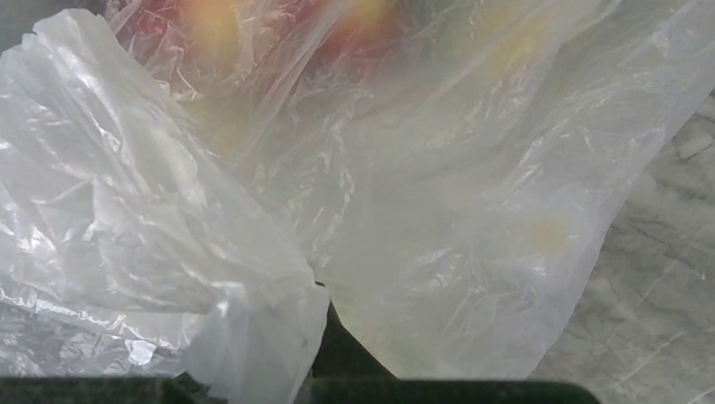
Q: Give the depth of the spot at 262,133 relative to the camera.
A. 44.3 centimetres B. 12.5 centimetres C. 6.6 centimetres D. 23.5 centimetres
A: D.
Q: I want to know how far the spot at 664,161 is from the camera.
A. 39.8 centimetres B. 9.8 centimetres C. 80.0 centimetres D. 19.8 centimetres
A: D.
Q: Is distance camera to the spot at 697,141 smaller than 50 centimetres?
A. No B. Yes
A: B.
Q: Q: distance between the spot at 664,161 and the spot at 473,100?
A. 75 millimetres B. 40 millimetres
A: A.
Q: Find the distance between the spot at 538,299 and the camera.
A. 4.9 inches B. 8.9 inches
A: B.
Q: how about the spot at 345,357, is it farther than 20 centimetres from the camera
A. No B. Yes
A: A.
